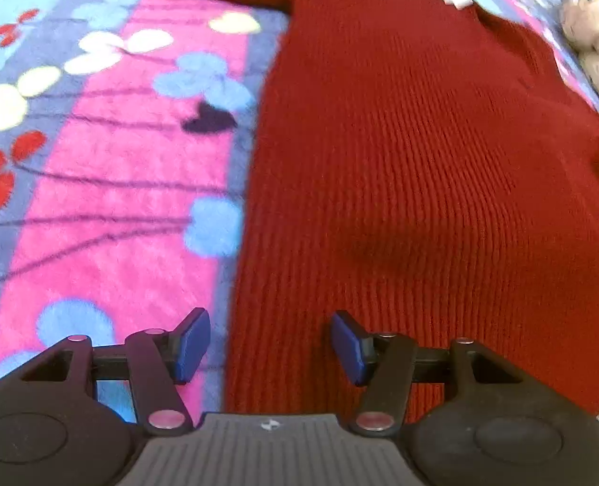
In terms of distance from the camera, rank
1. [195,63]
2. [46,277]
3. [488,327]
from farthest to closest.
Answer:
[195,63], [488,327], [46,277]

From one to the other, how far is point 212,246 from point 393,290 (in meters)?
0.10

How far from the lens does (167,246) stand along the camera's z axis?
17.3 cm

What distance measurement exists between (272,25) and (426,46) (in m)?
0.15

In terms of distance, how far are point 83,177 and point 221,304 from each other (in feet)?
0.36

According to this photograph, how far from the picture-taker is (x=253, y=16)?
280 mm

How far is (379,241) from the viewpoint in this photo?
192 mm

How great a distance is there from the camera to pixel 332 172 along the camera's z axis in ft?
0.68

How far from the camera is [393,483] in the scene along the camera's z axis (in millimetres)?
45

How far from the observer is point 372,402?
6.8cm

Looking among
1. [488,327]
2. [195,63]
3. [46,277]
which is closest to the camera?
[46,277]

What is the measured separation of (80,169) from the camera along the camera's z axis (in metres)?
0.17

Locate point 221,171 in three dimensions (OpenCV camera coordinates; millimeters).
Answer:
(-45, -42, 199)

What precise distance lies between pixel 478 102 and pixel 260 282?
0.851ft

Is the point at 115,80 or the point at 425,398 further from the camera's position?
the point at 115,80

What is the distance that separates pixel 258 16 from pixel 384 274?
260 millimetres

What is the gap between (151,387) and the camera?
6.9 cm

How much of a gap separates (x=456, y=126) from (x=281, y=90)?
0.460 ft

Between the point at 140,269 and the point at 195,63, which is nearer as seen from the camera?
the point at 140,269

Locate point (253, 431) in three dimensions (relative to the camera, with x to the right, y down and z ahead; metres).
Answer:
(-0.008, 0.035, 0.058)

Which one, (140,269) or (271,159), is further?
(271,159)

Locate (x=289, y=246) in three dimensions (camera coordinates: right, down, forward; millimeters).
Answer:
(-5, 2, 185)

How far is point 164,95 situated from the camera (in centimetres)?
21.2
